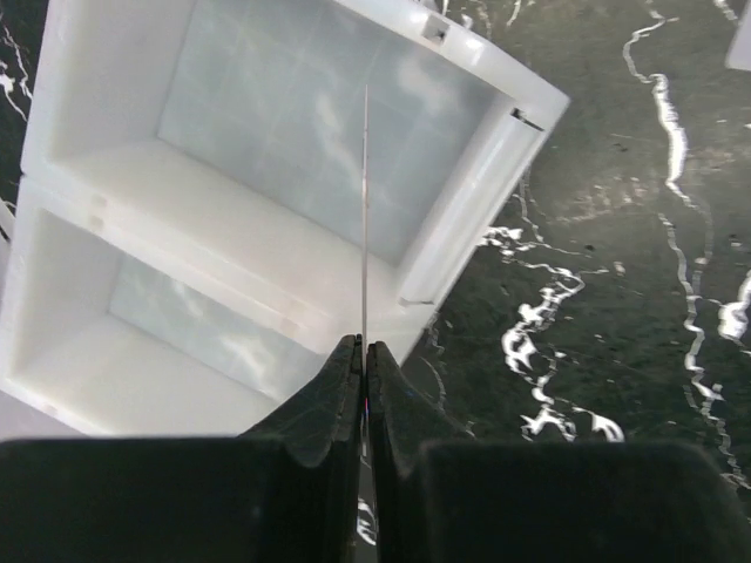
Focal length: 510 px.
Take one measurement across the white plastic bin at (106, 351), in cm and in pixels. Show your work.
Actual size ≈ 19.8 cm
Opposite edges: (18, 216), (493, 216)
Size in pixels = 493 − 18 = 475 px
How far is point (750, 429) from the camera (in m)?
0.277
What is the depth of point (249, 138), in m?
0.257
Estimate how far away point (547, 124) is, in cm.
20.0
